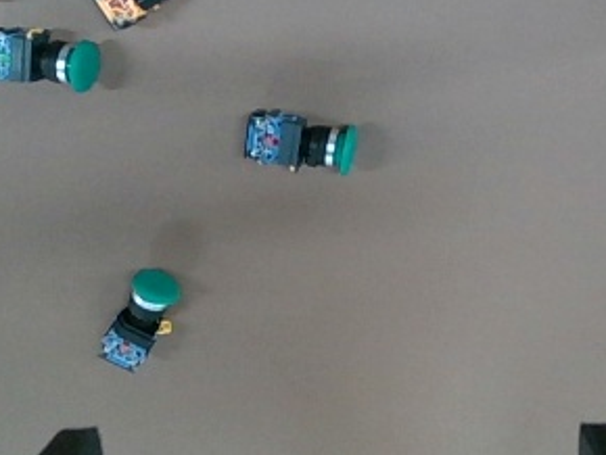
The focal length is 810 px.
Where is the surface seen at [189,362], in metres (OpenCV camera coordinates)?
(-0.091, 0.109, 0.694)

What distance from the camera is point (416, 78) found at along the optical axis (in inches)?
23.13

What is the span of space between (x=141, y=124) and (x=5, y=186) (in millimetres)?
122

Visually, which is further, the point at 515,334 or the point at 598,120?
the point at 515,334

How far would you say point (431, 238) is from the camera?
0.631 meters

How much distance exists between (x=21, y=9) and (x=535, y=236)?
1.387ft

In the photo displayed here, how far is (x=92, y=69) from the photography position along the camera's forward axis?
59.7 centimetres

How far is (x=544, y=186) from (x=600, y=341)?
141mm

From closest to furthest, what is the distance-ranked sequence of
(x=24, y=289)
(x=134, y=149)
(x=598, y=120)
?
(x=598, y=120) → (x=134, y=149) → (x=24, y=289)

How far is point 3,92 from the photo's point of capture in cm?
63.1

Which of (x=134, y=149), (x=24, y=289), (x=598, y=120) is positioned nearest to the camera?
(x=598, y=120)

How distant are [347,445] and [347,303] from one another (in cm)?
13.2

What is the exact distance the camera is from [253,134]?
594 mm

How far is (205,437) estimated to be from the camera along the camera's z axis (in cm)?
71.8

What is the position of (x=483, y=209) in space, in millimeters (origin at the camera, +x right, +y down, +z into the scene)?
(140, -14, 617)

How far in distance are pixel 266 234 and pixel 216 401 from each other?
0.157m

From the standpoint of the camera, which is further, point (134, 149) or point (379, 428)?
point (379, 428)

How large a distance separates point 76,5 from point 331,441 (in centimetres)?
40.7

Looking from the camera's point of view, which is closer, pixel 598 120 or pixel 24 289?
pixel 598 120

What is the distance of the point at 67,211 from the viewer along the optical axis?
0.659 metres

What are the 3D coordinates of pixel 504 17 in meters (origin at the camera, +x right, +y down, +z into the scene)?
(0.146, -0.152, 0.564)

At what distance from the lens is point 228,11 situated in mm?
587

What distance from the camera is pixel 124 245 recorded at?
0.664 m
